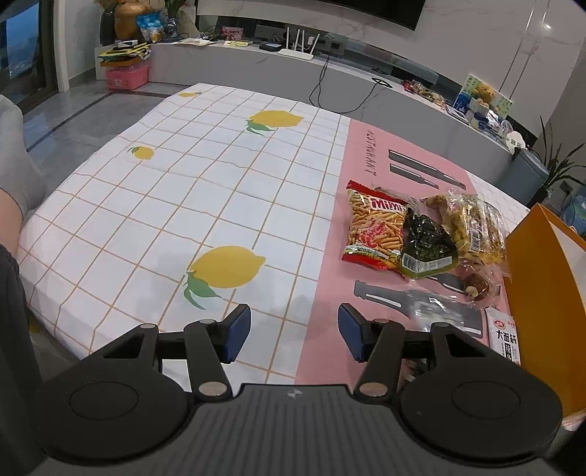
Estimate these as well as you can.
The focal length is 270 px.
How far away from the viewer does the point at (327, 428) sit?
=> 0.049 m
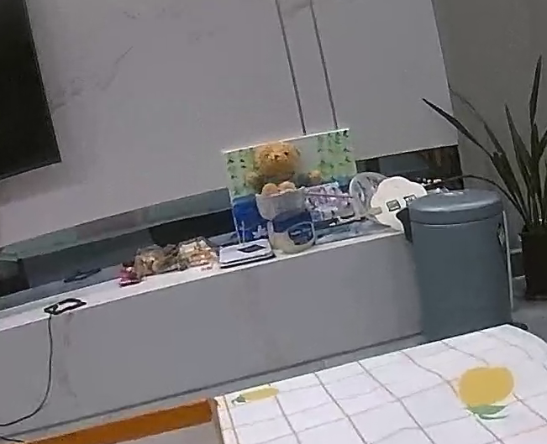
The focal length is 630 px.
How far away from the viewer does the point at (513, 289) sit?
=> 1.853 m
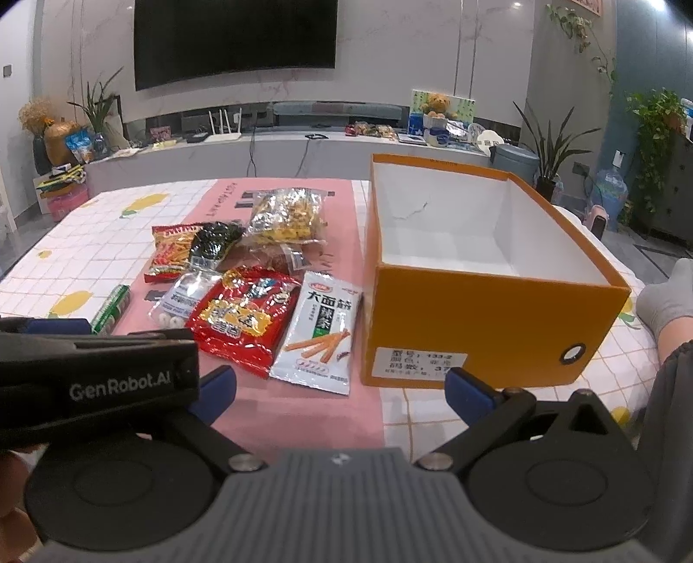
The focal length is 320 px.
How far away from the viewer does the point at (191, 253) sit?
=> 0.361 m
